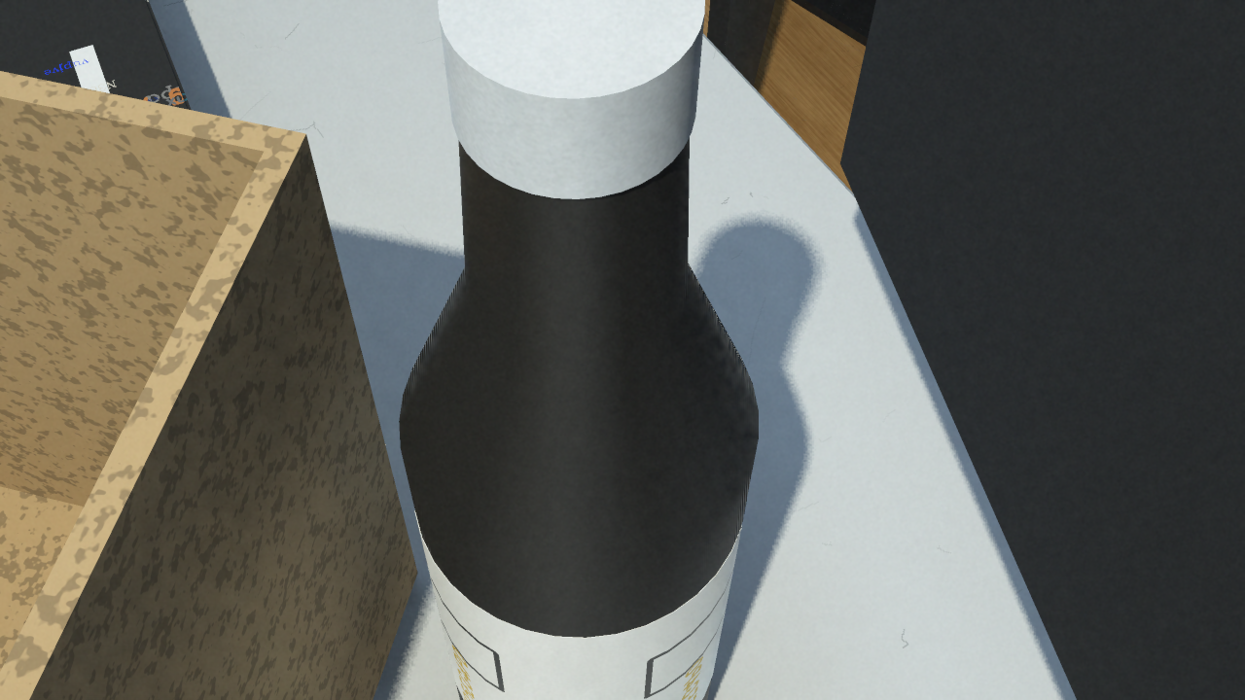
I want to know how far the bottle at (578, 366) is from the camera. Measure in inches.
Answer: Depth: 7.7 inches.
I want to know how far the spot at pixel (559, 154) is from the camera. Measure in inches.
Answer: Depth: 6.3 inches.
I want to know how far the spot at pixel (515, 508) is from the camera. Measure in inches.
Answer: Depth: 8.5 inches.
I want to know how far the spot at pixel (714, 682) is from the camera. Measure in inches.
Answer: Depth: 14.1 inches.
